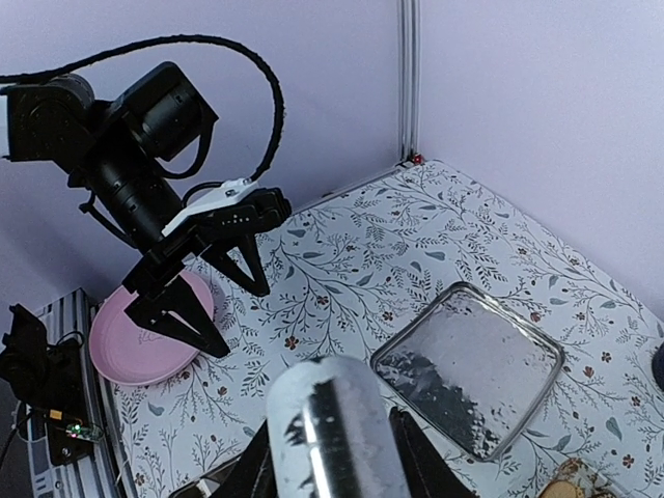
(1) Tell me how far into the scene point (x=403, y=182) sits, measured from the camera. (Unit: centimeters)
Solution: ~66.7 cm.
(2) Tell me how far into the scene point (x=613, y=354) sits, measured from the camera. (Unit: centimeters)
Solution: ~34.9 cm.
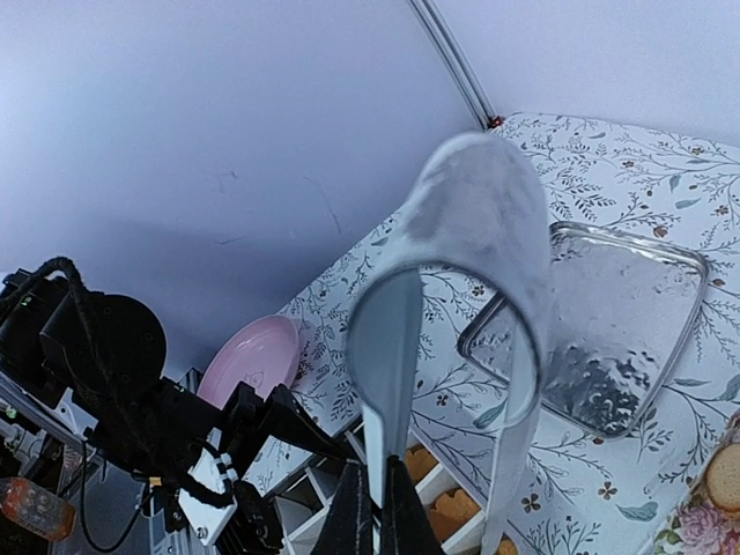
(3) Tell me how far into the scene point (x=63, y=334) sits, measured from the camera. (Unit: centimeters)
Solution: ~15.6 cm.
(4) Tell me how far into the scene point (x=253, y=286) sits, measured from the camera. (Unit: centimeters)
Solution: ~65.7 cm.
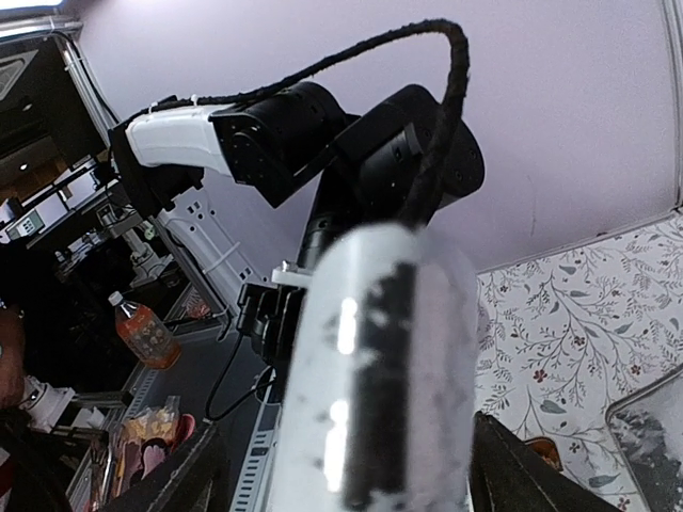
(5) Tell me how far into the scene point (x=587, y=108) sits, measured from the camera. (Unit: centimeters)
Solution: ~47.6 cm.
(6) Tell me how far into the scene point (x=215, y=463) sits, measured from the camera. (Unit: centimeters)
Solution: ~8.5 cm.
